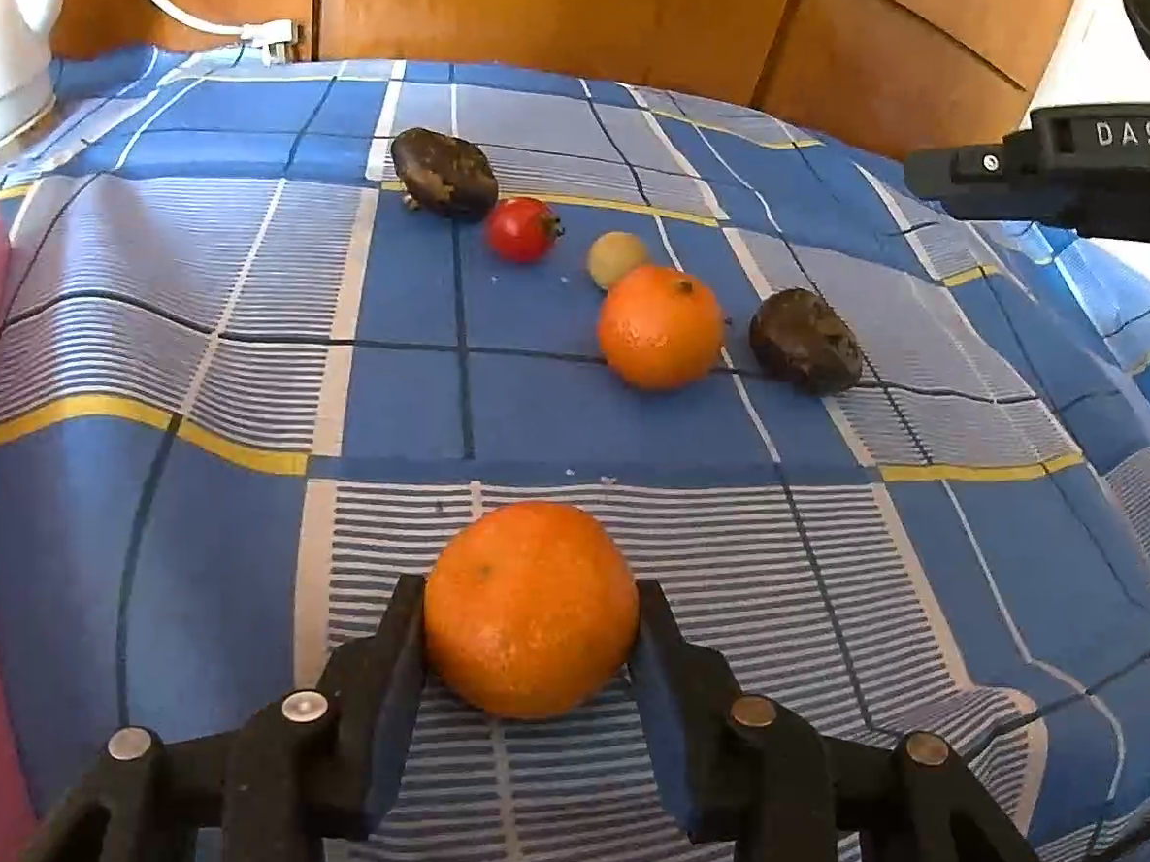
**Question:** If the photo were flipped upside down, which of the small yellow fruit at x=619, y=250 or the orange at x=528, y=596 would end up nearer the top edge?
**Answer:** The orange

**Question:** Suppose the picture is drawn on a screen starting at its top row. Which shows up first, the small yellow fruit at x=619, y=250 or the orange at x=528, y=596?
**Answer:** The small yellow fruit

